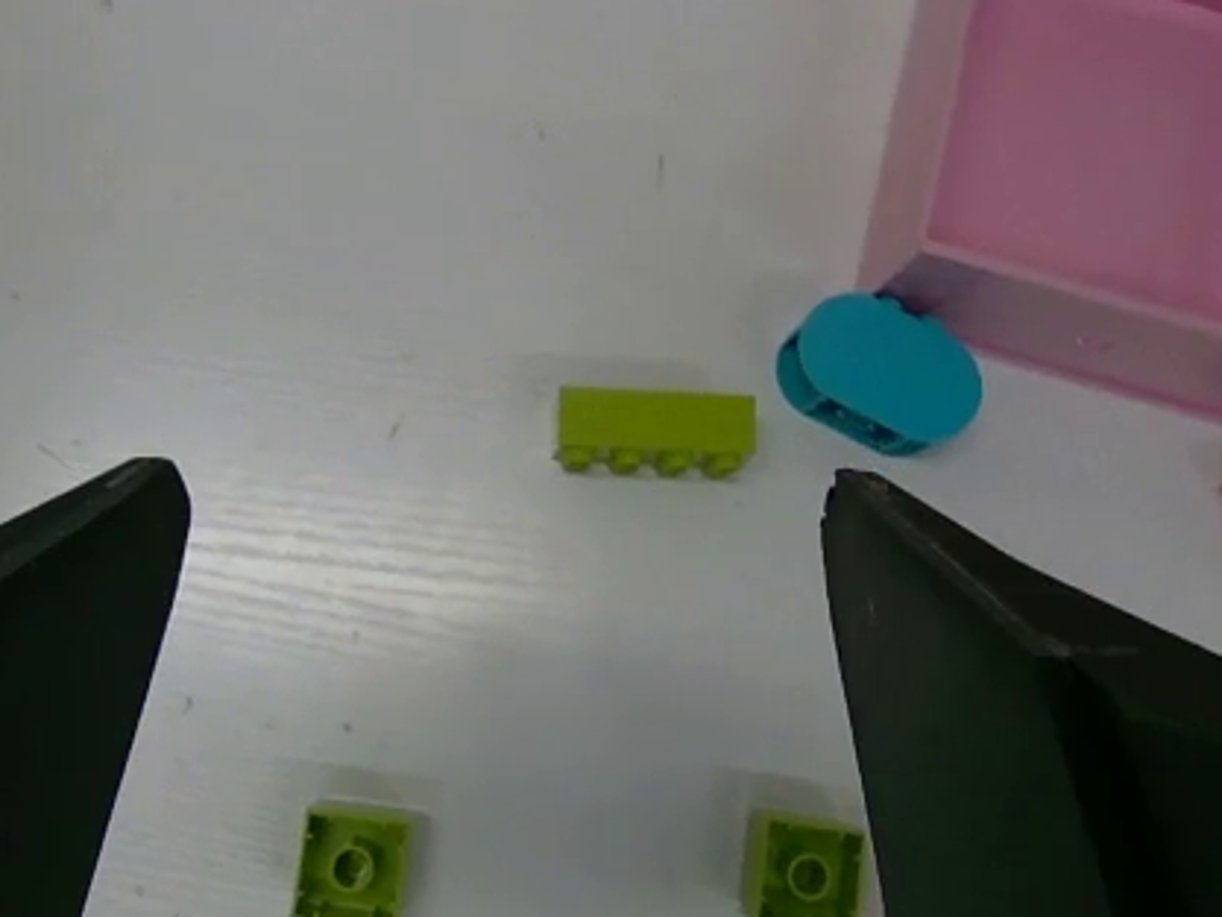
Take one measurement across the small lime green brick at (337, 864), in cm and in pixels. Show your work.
Actual size ≈ 3.2 cm
Opposite edges: (299, 859), (406, 874)
Size in pixels = √((406 − 299)² + (874 − 859)²) = 108 px
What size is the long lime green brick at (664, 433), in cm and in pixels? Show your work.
Actual size ≈ 6.3 cm
Opposite edges: (559, 428), (755, 438)
Size in pixels = √((755 − 559)² + (438 − 428)²) = 196 px
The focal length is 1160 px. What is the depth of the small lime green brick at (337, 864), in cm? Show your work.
Distance = focal length × actual size / size in pixels = 1160 × 3.2 / 108 = 34.4 cm
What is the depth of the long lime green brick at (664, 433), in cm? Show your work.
Distance = focal length × actual size / size in pixels = 1160 × 6.3 / 196 = 37.3 cm
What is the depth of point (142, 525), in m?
0.134
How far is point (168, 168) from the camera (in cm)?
41.3
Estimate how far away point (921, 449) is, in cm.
38.6
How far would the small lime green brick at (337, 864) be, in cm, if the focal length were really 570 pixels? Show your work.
Distance = focal length × actual size / size in pixels = 570 × 3.2 / 108 = 16.9 cm
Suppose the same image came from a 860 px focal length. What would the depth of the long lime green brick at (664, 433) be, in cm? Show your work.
Distance = focal length × actual size / size in pixels = 860 × 6.3 / 196 = 27.6 cm
